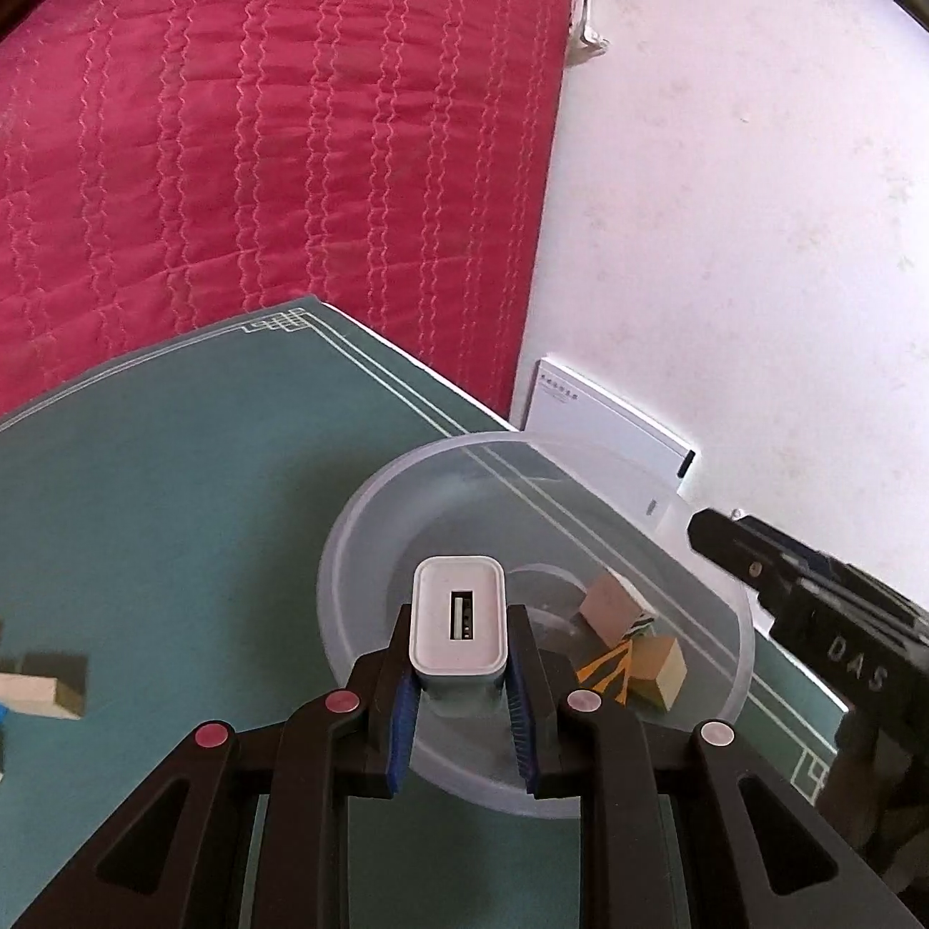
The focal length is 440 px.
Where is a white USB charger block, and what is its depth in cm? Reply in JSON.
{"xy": [458, 633], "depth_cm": 9.5}
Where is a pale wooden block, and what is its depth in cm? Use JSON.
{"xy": [657, 675], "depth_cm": 18.8}
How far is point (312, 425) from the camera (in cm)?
32.4
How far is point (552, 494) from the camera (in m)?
0.298
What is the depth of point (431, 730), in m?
0.161
